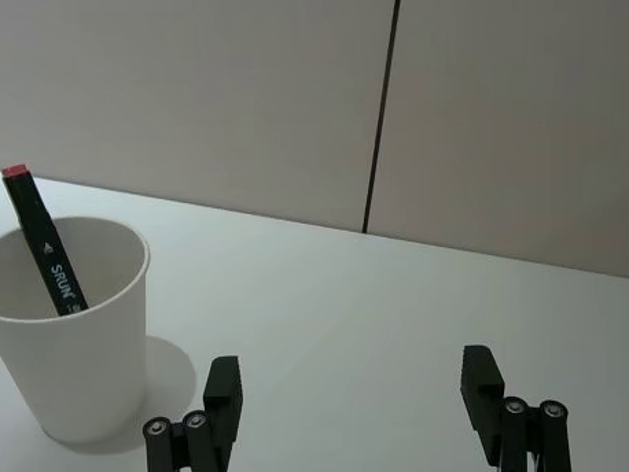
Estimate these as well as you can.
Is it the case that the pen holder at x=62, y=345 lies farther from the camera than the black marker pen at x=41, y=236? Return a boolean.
False
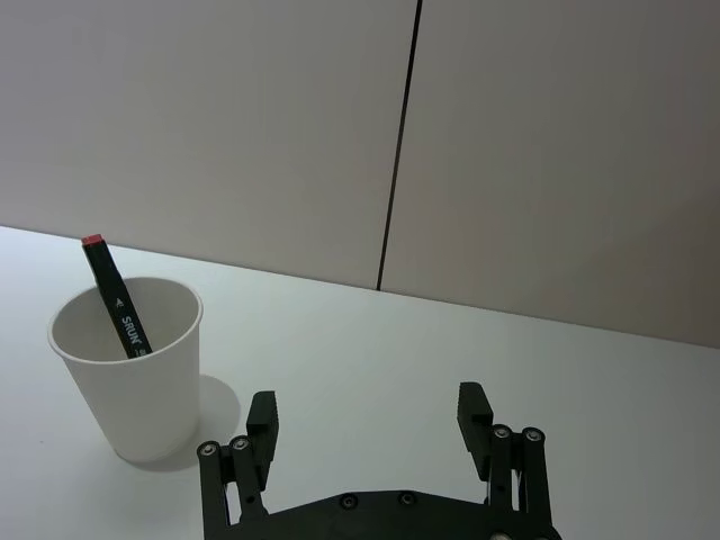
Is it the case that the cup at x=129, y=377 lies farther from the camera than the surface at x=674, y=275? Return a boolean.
False
